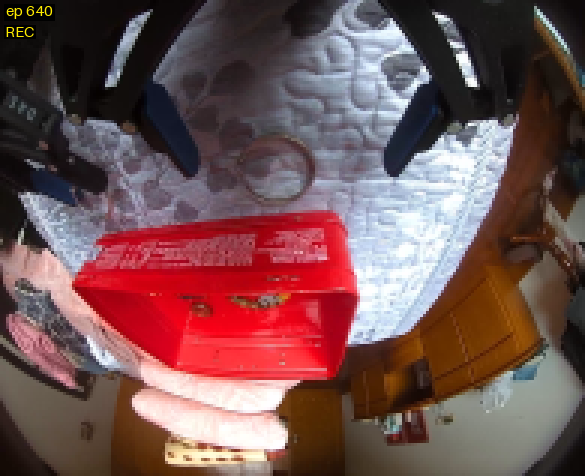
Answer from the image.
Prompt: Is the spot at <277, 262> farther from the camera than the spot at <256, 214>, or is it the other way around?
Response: the spot at <256, 214>

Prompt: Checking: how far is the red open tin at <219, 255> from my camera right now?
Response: 13.7 cm

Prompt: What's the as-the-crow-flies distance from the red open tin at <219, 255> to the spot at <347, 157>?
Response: 10.2 cm

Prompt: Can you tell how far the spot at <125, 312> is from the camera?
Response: 20.4 cm

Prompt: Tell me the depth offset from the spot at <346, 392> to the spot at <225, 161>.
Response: -294.9 cm

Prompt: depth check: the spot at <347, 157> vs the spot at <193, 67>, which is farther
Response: the spot at <347, 157>

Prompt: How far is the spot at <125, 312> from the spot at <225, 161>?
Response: 22.1 cm

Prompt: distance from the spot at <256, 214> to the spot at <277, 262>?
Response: 5.2 cm

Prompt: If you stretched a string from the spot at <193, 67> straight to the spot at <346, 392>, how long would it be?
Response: 421.6 cm

